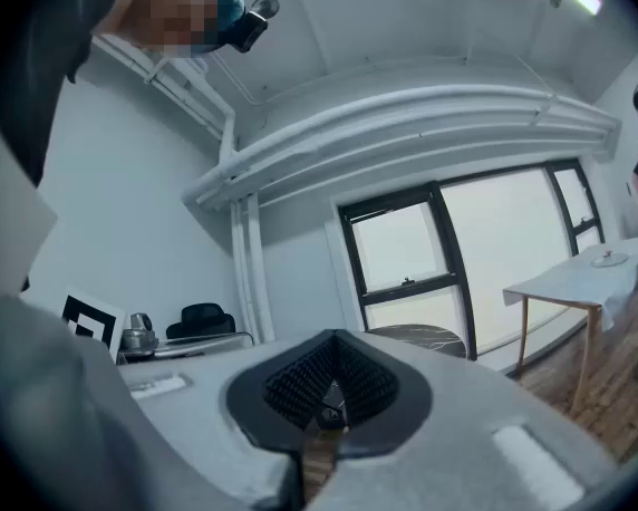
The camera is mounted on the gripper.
(1) Find the real distance, not the image one, between the table at <428, 340> and the surface at <358, 176>. Give it in meters. No need to be exact. Reply in plain English.
Solution: The straight-line distance between the table at <428, 340> and the surface at <358, 176> is 1.2 metres.
(2) Is the table at <428, 340> further back in the scene than the surface at <358, 176>? Reply YES or NO.
Solution: NO
(3) Camera-to-surface at <206, 144> range (meters)? No need to be exact. Reply in plain English.
Solution: The z-distance from the camera to the surface at <206, 144> is 1.5 metres.
(4) Estimate, in the real 3D scene, the distance from the surface at <344, 234> to the surface at <479, 289>. Give it in meters. No need to be exact. Reply in plain English.
Solution: From the surface at <344, 234> to the surface at <479, 289> it is 1.3 metres.
(5) Find the distance between the surface at <206, 144> and the surface at <303, 109>. Give it in meters. No need to be exact. Reply in plain English.
Solution: Between the surface at <206, 144> and the surface at <303, 109>, the distance is 1.1 metres.
(6) How far off is the surface at <489, 195> from whoever took this picture (meters)? No need to be exact. Reply in plain English.
Solution: The camera sees the surface at <489, 195> at a depth of 1.1 metres.
(7) Next, the distance between the surface at <446, 203> and the surface at <489, 195>. Give it in meters. No need to be exact. Reply in plain English.
Solution: The vector from the surface at <446, 203> to the surface at <489, 195> has a length of 0.5 metres.
